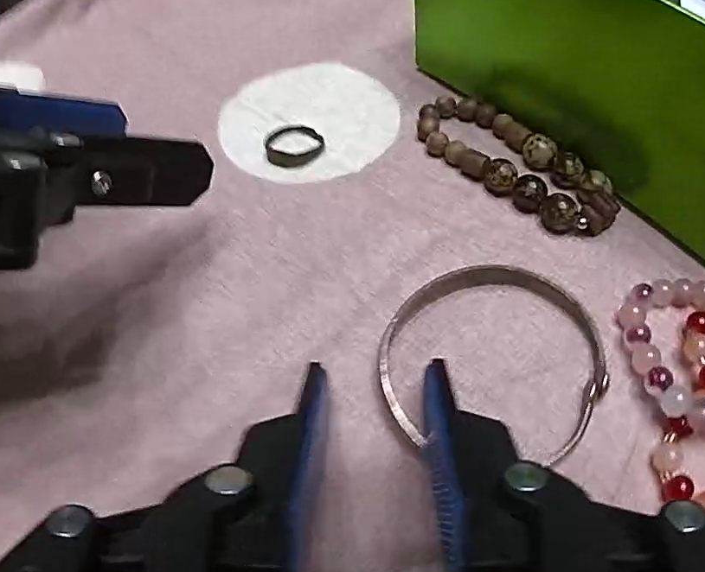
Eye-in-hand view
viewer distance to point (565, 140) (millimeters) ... 167
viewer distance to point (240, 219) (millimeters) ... 172
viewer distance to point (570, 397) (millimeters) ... 130
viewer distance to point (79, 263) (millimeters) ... 166
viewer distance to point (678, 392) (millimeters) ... 123
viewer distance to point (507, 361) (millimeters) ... 138
